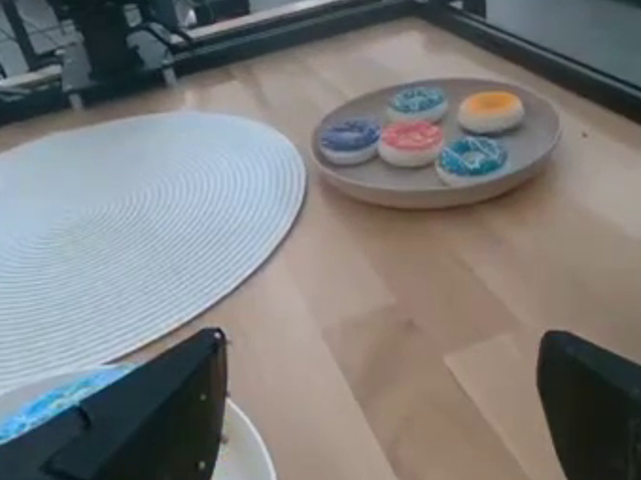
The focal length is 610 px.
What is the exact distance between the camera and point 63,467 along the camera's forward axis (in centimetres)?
6.1

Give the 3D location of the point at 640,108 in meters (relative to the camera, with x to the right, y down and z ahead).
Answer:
(0.239, -0.098, 0.461)

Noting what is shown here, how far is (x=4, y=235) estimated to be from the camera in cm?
47.1

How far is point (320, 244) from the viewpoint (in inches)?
15.69

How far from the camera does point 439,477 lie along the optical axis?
245 millimetres

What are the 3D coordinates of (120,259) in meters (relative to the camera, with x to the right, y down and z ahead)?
(-0.137, 0.014, 0.417)

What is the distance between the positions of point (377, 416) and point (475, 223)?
16.5 cm

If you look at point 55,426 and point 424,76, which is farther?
point 424,76

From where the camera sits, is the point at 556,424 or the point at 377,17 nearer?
the point at 556,424

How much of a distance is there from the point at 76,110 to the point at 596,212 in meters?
0.552

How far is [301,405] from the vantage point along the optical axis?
11.34 inches

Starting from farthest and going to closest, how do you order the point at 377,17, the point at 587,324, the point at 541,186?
1. the point at 377,17
2. the point at 541,186
3. the point at 587,324

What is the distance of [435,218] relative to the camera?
0.403m

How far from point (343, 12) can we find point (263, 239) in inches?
18.01

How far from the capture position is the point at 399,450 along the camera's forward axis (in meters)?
0.259

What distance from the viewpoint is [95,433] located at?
6.9cm

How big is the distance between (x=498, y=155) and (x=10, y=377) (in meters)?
0.331

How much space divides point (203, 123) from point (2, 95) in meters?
0.257

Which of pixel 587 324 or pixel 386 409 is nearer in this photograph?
pixel 386 409

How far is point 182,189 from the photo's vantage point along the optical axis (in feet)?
1.599

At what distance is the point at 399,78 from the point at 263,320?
35.9 cm

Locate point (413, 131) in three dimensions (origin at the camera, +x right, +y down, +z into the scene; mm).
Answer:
(70, -81, 464)

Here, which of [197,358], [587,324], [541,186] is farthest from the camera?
[541,186]
